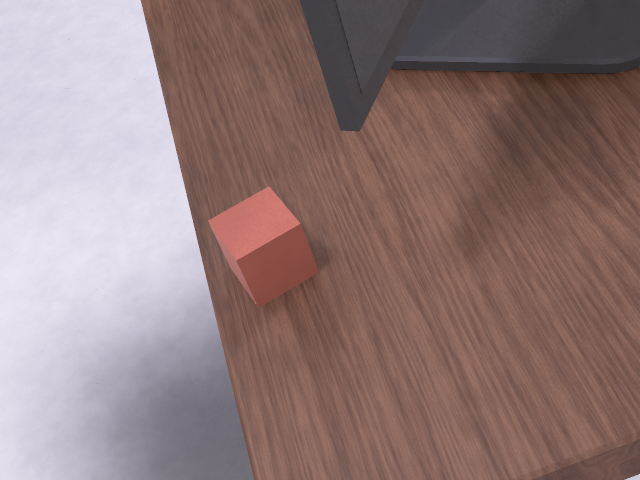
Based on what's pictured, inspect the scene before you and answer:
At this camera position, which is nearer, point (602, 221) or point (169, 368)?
point (602, 221)

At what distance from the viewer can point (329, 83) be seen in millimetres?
352

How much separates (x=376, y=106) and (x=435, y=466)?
0.775 ft

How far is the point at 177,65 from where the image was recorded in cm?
63.4

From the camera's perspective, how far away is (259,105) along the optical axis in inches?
22.82

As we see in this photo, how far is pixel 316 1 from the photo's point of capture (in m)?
0.325

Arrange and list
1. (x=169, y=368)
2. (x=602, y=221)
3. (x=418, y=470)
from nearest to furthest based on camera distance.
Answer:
(x=418, y=470) → (x=602, y=221) → (x=169, y=368)

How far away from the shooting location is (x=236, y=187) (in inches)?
20.96

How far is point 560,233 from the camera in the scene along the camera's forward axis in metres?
0.449

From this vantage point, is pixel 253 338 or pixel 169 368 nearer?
pixel 253 338

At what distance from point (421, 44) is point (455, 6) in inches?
1.53

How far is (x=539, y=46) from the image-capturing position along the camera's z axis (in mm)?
533

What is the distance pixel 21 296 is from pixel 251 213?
1499 millimetres

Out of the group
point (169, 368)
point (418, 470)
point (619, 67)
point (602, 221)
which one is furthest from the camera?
point (169, 368)

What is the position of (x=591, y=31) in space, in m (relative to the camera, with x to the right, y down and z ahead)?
(0.149, -0.115, 0.531)

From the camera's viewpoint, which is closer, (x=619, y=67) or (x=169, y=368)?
(x=619, y=67)

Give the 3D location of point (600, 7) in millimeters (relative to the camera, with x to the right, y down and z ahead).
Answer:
(158, -131, 544)

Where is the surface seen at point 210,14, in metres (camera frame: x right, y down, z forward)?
(-0.076, -0.156, 0.668)

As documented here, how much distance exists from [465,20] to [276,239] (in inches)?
8.13

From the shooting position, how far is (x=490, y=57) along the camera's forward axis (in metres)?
0.538

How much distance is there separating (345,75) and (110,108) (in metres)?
1.956

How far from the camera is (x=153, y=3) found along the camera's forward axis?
0.699m

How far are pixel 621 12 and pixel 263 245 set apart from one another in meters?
0.249
